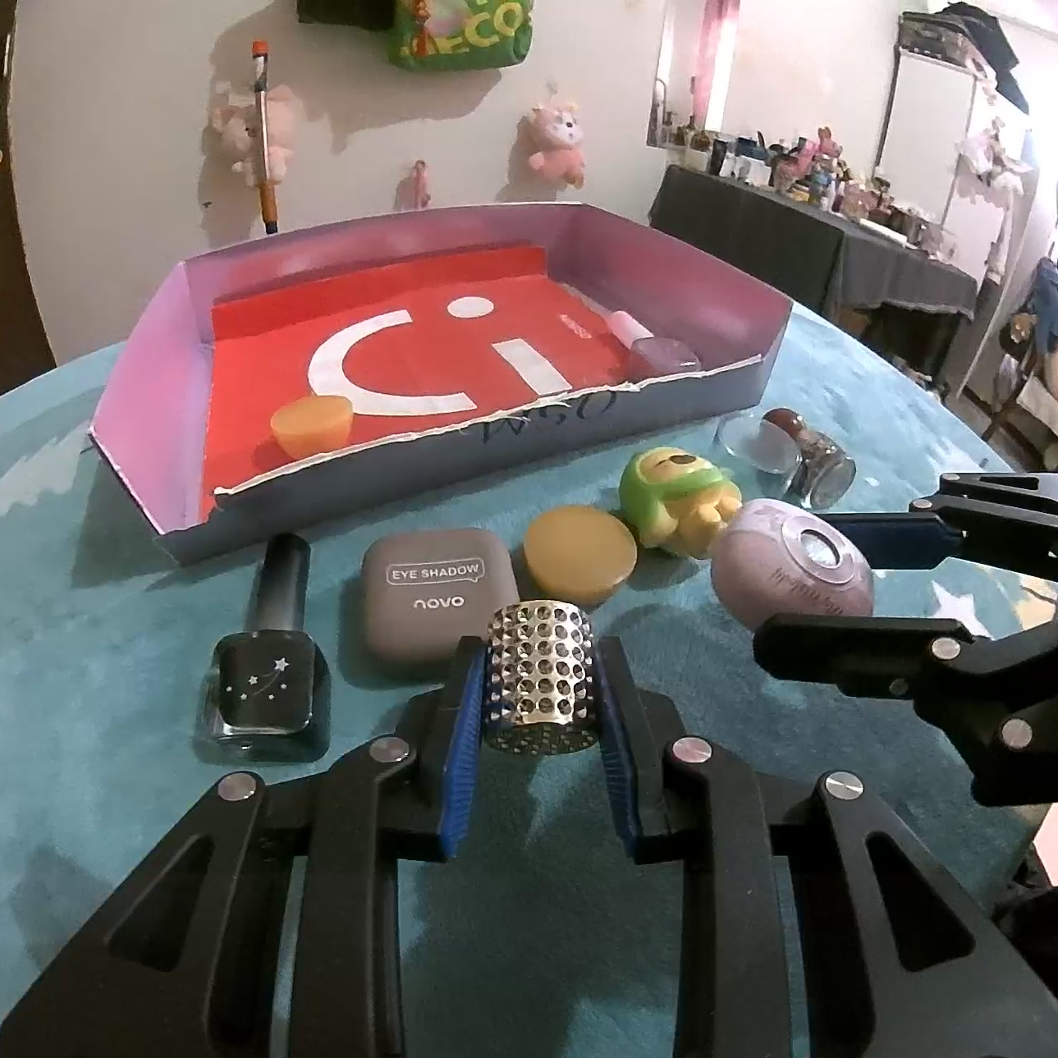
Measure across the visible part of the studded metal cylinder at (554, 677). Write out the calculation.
Real span ≈ 2.3 cm
Opposite edges: (487, 677), (592, 677)
Apparent span = 592 − 487 = 105 px
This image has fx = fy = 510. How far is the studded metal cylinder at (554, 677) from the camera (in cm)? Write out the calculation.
Distance from the camera = focal length × real span ÷ apparent span = 510 × 2.3 ÷ 105 = 11.2 cm
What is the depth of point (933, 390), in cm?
161.1
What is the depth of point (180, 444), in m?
0.193
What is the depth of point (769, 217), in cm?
100.5
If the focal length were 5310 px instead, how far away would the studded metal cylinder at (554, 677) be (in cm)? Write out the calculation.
Distance from the camera = focal length × real span ÷ apparent span = 5310 × 2.3 ÷ 105 = 116.3 cm
